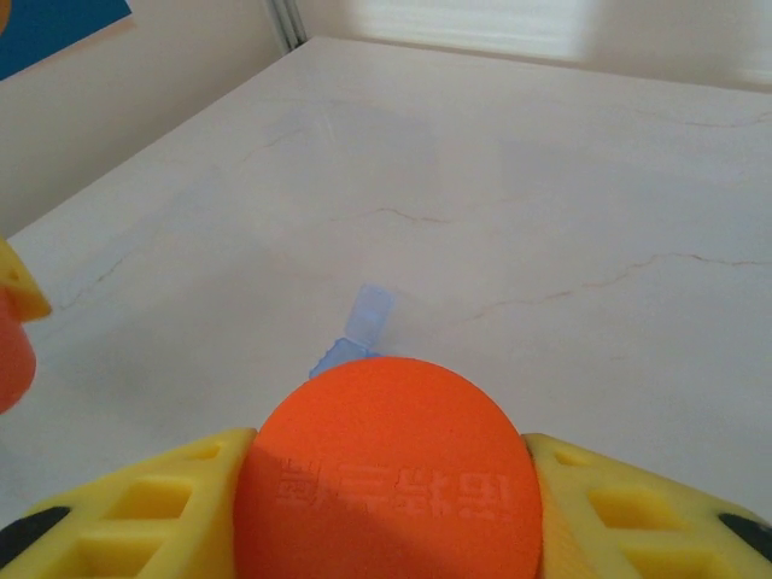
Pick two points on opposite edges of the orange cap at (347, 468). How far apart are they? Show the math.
Actual size ≈ 4.7 cm
Opposite edges: (243, 468), (532, 468)
Apparent size = 532 - 243 = 289 px
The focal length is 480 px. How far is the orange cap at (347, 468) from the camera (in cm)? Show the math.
Distance from the camera = focal length × actual size / apparent size = 480 × 4.7 / 289 = 7.8 cm
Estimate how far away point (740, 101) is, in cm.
43.8
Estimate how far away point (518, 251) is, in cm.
38.0
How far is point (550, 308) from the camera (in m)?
0.338
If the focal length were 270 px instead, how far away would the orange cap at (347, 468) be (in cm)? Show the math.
Distance from the camera = focal length × actual size / apparent size = 270 × 4.7 / 289 = 4.4 cm
